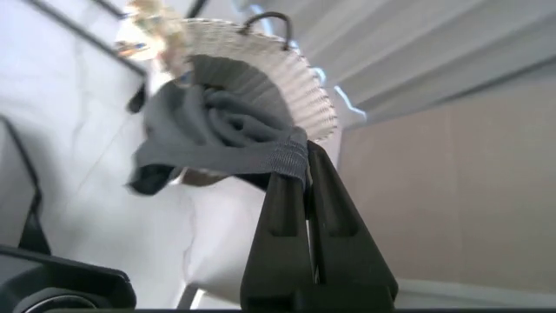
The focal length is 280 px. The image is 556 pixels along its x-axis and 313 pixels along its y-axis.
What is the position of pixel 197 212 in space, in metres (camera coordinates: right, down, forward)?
(-0.258, 0.196, 0.950)

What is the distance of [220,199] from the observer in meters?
1.014

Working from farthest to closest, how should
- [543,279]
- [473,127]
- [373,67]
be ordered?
[373,67]
[473,127]
[543,279]

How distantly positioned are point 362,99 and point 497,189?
88.1 cm

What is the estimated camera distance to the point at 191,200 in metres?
0.947

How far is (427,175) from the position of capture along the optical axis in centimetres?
110.6

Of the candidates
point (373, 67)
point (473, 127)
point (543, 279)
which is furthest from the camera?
point (373, 67)

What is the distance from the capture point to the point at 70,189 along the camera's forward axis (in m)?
0.757

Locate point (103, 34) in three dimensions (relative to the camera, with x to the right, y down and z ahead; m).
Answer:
(-0.550, -0.390, 0.903)

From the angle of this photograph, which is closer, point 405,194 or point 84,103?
point 84,103

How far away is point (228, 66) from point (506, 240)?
0.983 meters

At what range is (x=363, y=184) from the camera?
4.313 ft

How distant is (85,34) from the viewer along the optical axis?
0.868 m

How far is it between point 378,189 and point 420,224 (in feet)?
0.820

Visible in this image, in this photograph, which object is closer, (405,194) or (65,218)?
(65,218)

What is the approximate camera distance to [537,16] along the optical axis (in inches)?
40.47

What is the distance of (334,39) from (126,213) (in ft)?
3.761

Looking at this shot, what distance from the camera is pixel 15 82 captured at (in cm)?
74.0

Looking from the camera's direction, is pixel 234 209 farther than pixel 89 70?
Yes

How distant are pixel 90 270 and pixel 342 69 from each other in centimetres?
141.9

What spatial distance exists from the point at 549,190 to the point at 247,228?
0.964m

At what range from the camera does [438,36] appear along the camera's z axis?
1.201m

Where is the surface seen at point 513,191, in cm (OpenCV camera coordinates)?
(76.3, 11.8, 87.2)
